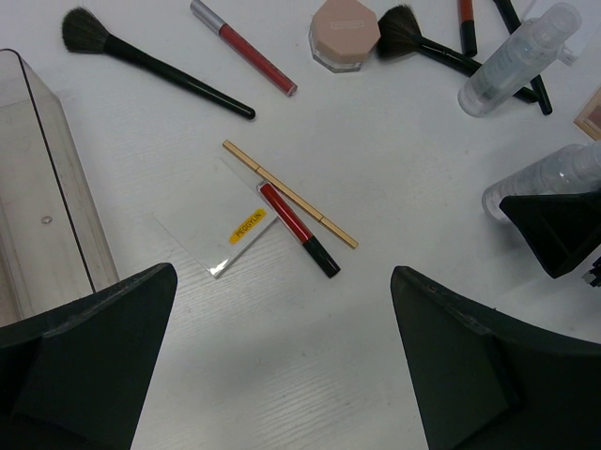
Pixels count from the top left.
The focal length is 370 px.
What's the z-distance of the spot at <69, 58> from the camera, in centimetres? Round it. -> 33
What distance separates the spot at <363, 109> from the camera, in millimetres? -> 360
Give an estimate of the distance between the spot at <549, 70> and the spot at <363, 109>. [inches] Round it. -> 9
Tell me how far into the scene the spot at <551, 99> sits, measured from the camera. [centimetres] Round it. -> 39
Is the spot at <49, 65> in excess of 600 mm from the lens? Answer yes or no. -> No
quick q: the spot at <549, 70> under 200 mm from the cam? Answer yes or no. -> No
